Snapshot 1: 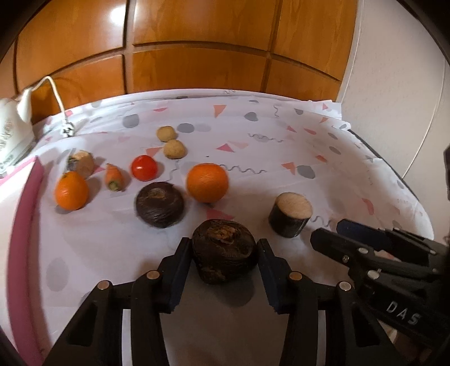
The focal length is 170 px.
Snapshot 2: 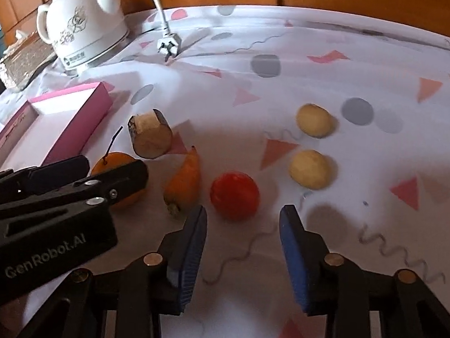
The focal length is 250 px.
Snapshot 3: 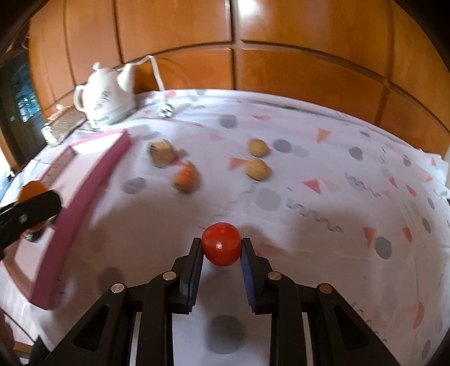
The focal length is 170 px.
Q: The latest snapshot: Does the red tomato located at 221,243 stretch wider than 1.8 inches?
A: no
